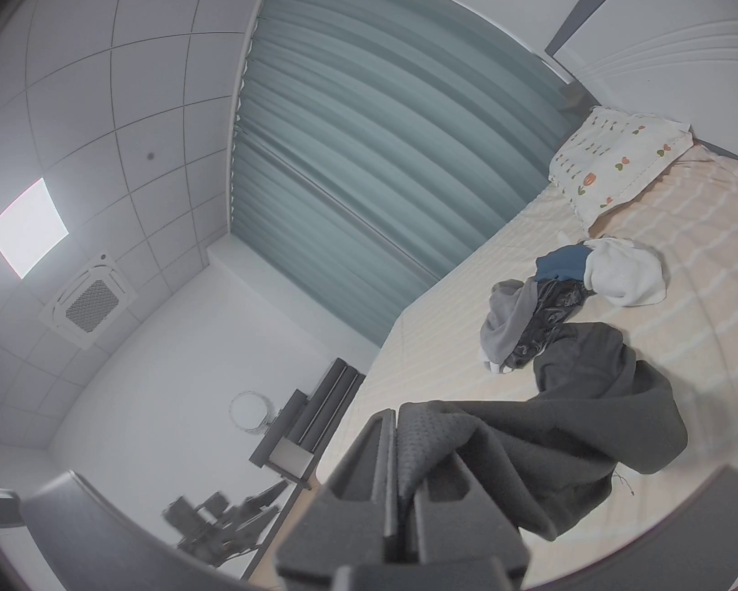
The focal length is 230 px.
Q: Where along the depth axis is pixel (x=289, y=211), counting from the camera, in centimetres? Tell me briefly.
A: In this image, the depth of pixel (x=289, y=211) is roughly 239.1 cm.
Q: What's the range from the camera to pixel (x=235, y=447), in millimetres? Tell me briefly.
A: The distance between the lens and pixel (x=235, y=447) is 2413 mm.
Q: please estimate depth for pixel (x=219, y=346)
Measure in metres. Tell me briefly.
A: Pixel (x=219, y=346) has a depth from the camera of 2.872 m.
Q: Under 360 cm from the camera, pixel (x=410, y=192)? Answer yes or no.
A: yes
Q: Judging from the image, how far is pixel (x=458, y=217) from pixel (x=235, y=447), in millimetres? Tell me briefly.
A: Straight-line distance, pixel (x=458, y=217) to pixel (x=235, y=447): 3453 mm.
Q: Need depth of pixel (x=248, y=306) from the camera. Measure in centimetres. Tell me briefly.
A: The z-distance from the camera to pixel (x=248, y=306) is 324.0 cm.
